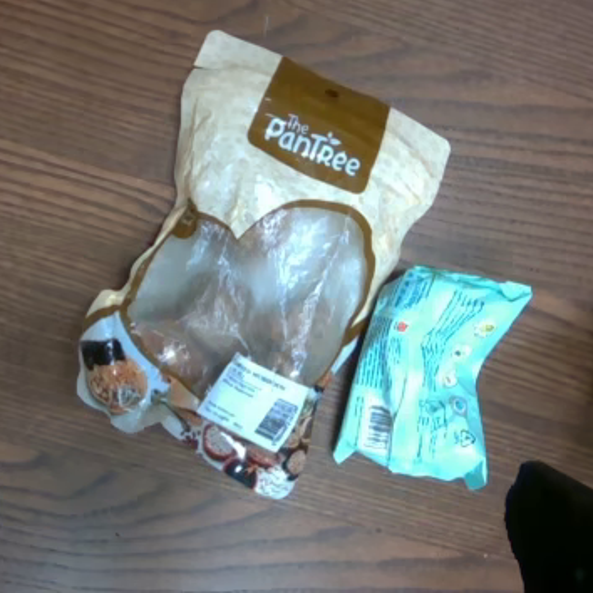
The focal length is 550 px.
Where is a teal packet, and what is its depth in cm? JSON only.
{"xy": [443, 317], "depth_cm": 28.7}
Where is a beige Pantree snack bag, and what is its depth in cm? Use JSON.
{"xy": [216, 342], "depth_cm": 27.6}
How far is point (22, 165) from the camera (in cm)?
30.2
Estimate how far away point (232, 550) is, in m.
0.309
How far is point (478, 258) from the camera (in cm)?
32.4
